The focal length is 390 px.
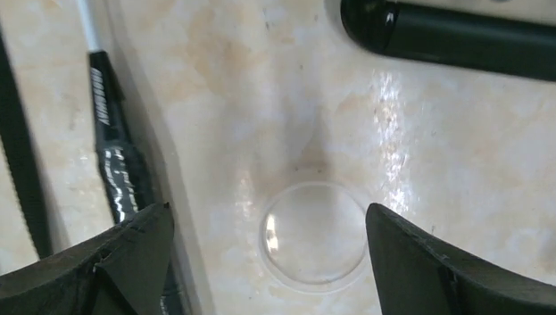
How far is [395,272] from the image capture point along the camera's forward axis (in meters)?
0.111

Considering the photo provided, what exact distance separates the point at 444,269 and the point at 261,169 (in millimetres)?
137

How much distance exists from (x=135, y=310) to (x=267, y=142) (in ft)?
0.392

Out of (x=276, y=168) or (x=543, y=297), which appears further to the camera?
(x=276, y=168)

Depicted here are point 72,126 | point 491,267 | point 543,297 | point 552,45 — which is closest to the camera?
point 543,297

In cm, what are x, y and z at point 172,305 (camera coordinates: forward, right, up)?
(21.0, -5.8, -8.1)

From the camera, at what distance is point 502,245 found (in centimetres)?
21.4

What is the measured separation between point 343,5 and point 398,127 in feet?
0.227

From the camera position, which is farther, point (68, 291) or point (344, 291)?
point (344, 291)

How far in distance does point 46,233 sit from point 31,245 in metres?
0.014

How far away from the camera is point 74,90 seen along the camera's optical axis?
0.208 metres

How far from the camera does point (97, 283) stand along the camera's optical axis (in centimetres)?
8.5

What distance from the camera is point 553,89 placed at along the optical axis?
0.649ft

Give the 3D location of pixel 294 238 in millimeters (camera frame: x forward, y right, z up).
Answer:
(219, 10, -46)

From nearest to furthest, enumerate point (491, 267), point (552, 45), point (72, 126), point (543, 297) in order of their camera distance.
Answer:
point (543, 297) → point (491, 267) → point (552, 45) → point (72, 126)

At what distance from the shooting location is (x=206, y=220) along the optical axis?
8.63 inches

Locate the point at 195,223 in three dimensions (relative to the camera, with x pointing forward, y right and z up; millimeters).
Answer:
(220, -47, -38)

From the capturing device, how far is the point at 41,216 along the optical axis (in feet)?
0.727

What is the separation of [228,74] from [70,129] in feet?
0.310

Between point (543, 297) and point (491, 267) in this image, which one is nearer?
point (543, 297)

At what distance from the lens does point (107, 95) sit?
18.8cm

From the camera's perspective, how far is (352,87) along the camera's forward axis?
0.663ft

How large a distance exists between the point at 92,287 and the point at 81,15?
169 mm
